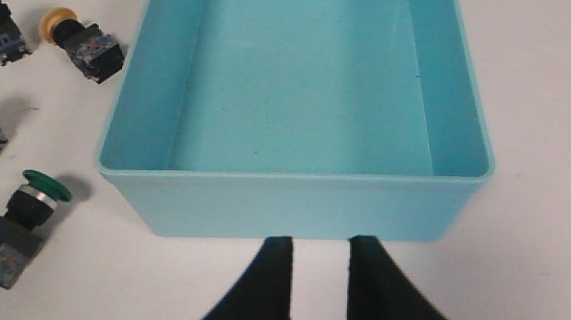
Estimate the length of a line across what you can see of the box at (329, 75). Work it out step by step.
True size ≈ 23.3 cm
Edges: (125, 75), (472, 75)
Size in the image = 472 - 125 = 347 px
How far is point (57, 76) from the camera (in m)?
0.474
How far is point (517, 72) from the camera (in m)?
0.490
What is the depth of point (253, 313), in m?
0.080
